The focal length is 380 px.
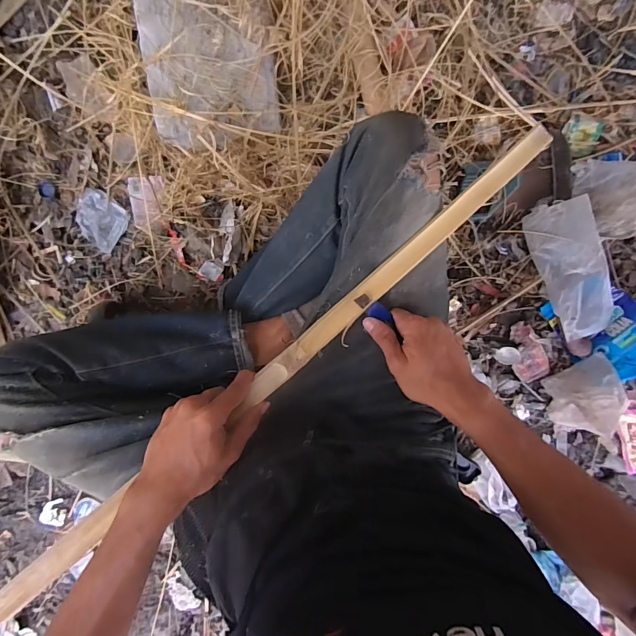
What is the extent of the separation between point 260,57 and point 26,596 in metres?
0.712

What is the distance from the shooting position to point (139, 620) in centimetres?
76.8

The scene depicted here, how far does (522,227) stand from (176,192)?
620mm

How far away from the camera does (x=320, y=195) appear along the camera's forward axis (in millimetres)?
524

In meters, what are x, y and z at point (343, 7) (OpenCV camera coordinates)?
(0.037, -0.470, 0.566)

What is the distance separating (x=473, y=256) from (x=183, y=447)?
0.604 metres

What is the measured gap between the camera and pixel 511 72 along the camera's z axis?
2.240 feet

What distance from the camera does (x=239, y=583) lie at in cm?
41.7

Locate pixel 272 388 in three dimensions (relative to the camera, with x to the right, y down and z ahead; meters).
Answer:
(-0.051, 0.077, 0.425)

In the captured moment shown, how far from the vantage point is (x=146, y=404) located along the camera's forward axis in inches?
21.33

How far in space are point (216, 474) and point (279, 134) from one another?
0.520m

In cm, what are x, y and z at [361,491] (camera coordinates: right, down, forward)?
(4.6, 18.7, 42.6)

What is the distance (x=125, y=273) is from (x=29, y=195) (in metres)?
0.216

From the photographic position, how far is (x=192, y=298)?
70.0cm

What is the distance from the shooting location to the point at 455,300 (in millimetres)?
735

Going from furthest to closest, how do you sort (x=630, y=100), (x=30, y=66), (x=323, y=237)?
(x=630, y=100) > (x=30, y=66) > (x=323, y=237)

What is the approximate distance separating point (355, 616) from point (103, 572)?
0.234 meters

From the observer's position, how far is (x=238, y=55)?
1.826ft

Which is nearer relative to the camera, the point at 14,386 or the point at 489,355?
the point at 14,386

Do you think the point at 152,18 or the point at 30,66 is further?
the point at 30,66

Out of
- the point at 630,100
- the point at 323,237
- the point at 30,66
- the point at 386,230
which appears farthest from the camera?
the point at 630,100

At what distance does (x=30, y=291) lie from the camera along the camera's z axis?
66.5 centimetres

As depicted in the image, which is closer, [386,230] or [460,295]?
[386,230]
